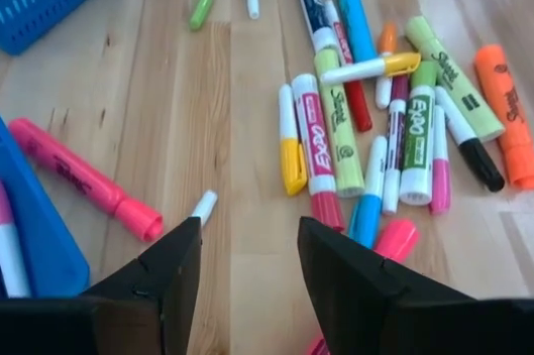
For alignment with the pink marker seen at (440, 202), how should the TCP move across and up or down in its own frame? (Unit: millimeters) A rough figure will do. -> 126 right; 29 down
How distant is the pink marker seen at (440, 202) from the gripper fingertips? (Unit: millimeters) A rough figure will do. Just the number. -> 157
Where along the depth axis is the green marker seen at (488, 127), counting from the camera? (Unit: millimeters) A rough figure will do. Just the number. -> 224
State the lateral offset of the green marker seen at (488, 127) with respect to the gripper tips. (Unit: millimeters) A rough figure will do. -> 174 right
